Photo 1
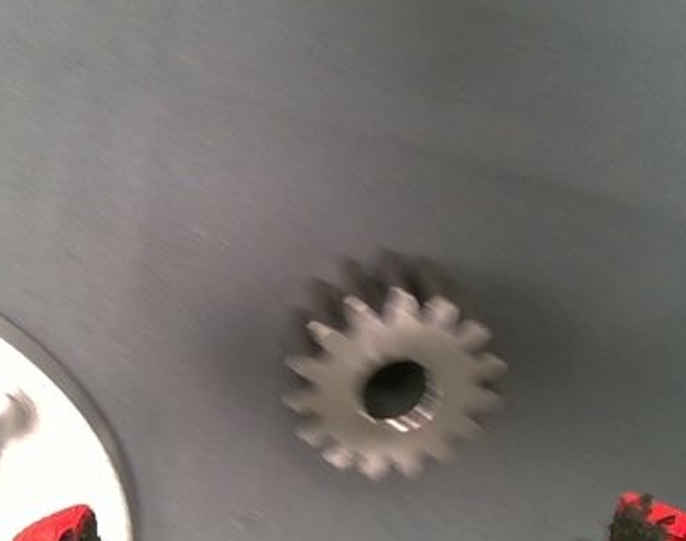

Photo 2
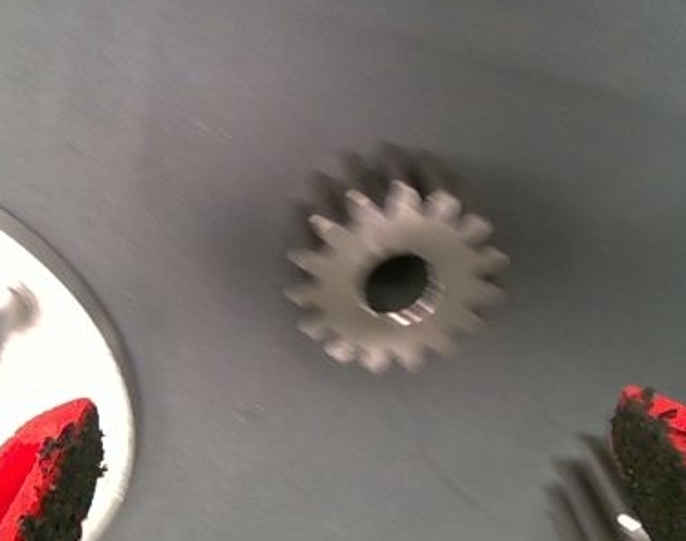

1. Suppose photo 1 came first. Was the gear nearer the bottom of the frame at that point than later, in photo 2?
yes
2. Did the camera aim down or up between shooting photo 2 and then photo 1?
up
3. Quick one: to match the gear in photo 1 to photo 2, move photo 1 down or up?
up
